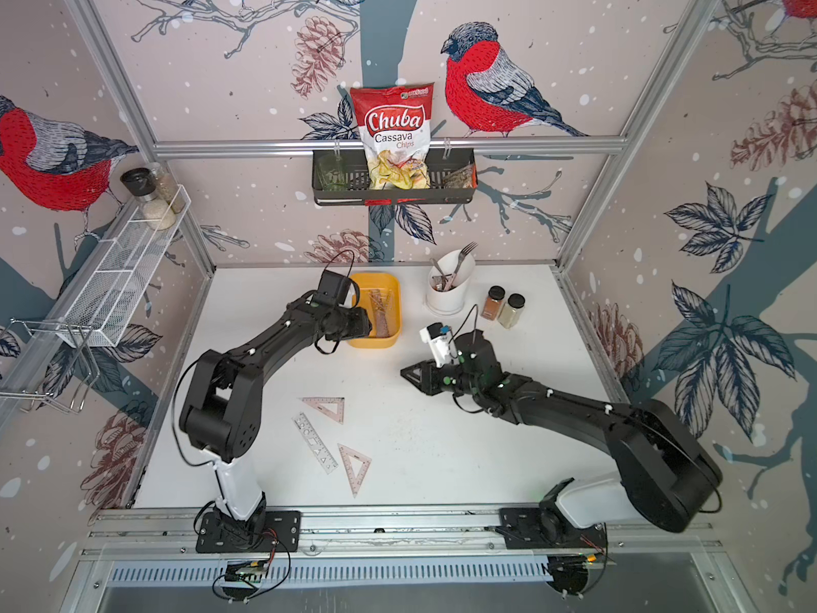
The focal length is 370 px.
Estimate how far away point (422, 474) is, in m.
0.832
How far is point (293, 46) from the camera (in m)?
0.805
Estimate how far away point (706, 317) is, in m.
0.748
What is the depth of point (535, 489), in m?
0.794
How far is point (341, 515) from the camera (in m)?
0.779
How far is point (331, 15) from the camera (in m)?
0.763
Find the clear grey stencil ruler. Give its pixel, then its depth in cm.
(381, 456), 84.6 cm
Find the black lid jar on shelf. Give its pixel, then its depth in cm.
(141, 182), 78.8 cm
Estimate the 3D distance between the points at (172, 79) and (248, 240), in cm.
48.9
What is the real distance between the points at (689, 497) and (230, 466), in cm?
56.7
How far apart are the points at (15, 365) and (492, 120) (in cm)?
109.1
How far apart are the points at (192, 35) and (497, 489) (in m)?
1.162
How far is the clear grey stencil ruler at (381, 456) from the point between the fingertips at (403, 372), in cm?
19.7
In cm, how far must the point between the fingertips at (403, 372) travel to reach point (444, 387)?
12.0
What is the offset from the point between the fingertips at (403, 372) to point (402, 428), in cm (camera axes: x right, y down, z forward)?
0.0, 13.9, 3.3
